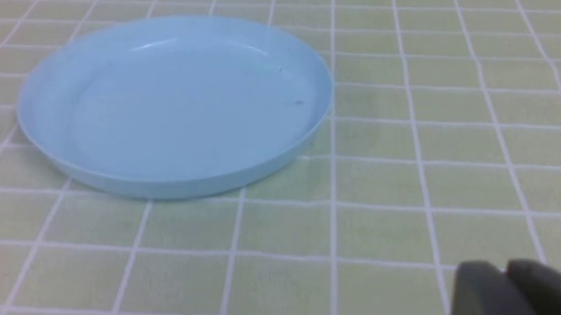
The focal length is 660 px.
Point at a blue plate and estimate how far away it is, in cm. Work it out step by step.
Position in the image: (175, 104)
Endpoints: (18, 108), (329, 108)
Size in pixels = 329 - 18 = 311 px
Real size ≈ 18.8 cm
Depth = focal length × real size / size in pixels = 660 × 18.8 / 311 = 39.9 cm
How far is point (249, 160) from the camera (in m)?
0.38
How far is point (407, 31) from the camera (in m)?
0.51
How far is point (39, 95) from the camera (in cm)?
42.0
